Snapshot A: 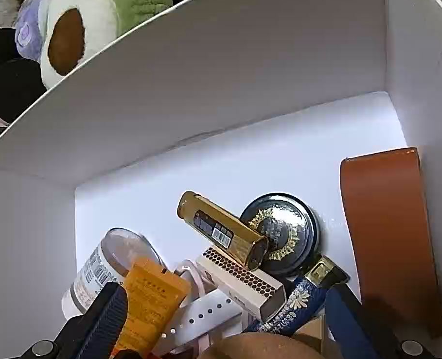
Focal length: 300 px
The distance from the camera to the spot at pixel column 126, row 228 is 24.5 cm.
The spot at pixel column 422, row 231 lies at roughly 12.4 cm from the camera.
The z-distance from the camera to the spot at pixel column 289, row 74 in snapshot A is 15.8 cm.
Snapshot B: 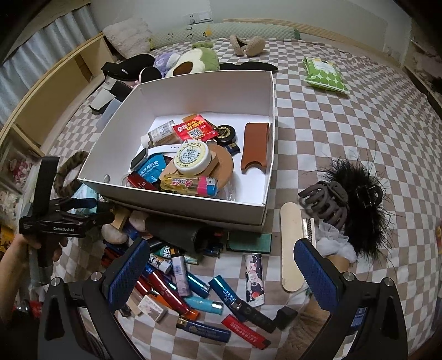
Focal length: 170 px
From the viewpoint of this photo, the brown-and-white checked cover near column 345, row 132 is 31.1 cm away.
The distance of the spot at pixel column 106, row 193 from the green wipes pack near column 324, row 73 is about 61.7 cm.
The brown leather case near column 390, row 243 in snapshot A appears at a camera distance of 13.4 cm.
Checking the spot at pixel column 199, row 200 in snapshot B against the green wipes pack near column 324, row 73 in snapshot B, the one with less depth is the spot at pixel column 199, row 200 in snapshot B.
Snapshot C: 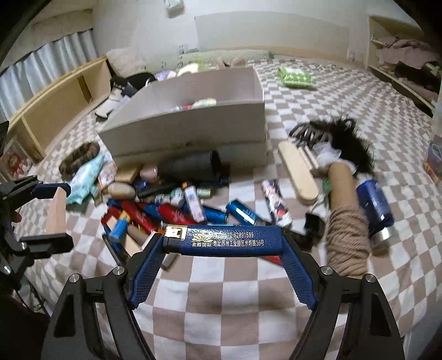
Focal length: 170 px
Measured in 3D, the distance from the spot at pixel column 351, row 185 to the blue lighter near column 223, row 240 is 19.8 cm.
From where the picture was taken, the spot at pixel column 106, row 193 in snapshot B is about 24.0 cm away.
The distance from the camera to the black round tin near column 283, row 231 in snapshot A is 16.3 cm.
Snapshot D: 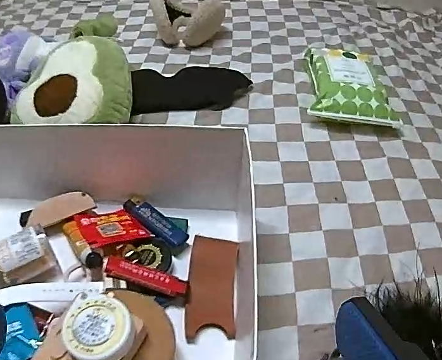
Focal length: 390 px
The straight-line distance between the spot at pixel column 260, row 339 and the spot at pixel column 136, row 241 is 15.2 cm.
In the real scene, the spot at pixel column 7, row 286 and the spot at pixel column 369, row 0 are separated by 103.4 cm, point to point.
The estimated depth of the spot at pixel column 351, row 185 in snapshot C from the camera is 18.7 cm.
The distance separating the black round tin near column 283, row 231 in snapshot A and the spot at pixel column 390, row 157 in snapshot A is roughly 7.2 cm.
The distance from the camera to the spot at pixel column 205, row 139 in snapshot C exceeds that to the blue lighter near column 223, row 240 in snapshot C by 14.8 cm.
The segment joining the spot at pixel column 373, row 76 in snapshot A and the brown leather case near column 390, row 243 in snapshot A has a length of 9.9 cm.
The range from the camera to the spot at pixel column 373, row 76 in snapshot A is 15.9 cm.
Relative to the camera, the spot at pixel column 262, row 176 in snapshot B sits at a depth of 29.0 cm.
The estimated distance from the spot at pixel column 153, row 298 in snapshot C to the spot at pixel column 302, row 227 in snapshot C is 20.7 cm.
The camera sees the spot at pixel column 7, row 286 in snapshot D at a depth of 32.2 cm.
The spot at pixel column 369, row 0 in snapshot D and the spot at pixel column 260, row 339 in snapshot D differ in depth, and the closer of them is the spot at pixel column 260, row 339 in snapshot D.
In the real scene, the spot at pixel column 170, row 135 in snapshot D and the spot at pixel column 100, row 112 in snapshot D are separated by 13.5 cm, point to point.
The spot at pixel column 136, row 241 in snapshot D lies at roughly 37.5 cm from the camera.
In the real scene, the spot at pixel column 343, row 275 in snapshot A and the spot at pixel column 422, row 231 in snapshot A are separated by 5.2 cm, point to point.
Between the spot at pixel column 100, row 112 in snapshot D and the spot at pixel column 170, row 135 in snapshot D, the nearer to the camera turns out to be the spot at pixel column 170, row 135 in snapshot D.
